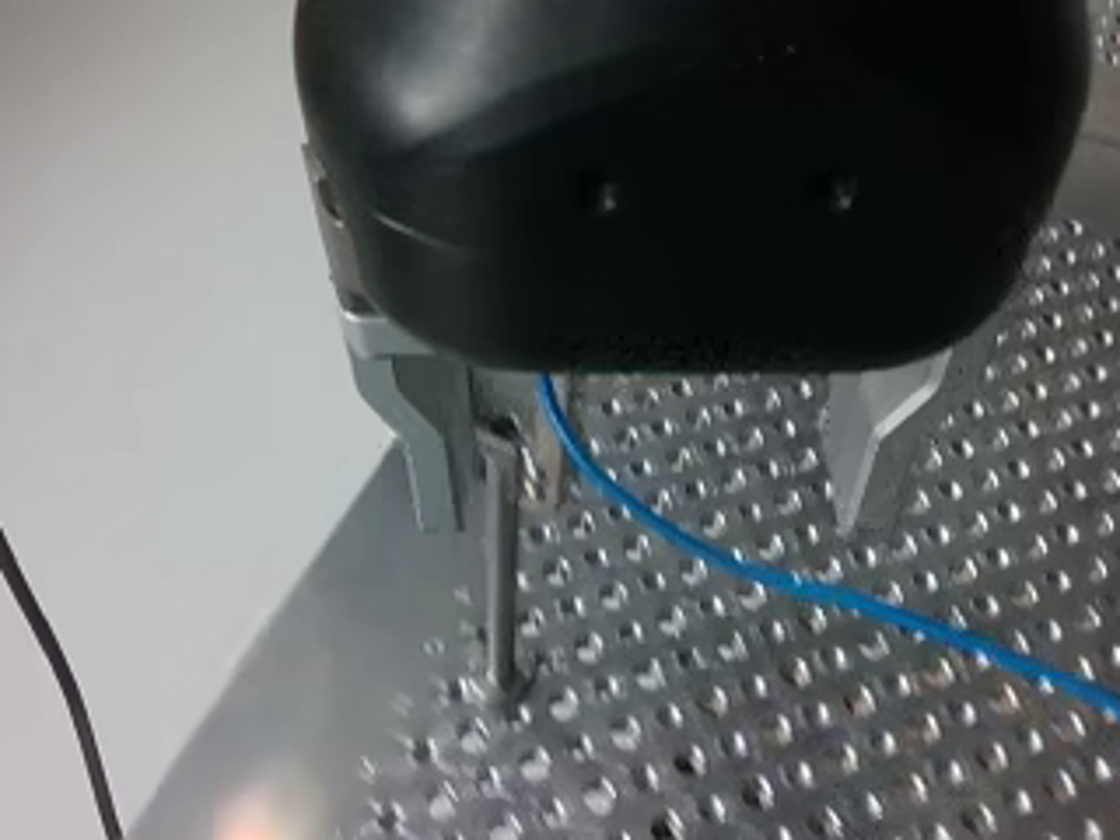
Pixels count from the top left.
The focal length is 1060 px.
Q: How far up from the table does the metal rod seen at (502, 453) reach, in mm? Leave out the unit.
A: 124
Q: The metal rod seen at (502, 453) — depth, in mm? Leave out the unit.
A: 222
